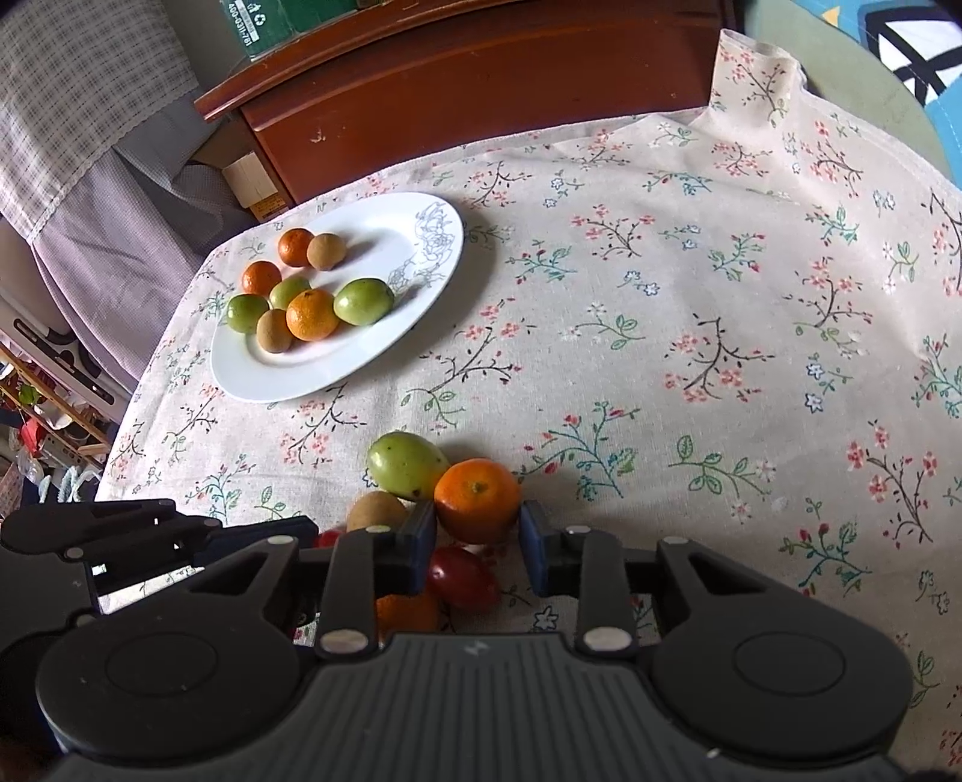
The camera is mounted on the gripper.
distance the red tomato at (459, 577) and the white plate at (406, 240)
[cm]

About 24.5 cm.

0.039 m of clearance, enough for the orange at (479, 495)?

Yes.

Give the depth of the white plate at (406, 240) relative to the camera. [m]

About 0.310 m.

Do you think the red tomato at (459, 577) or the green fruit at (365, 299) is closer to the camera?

The red tomato.

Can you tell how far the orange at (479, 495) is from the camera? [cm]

About 14.1 cm.

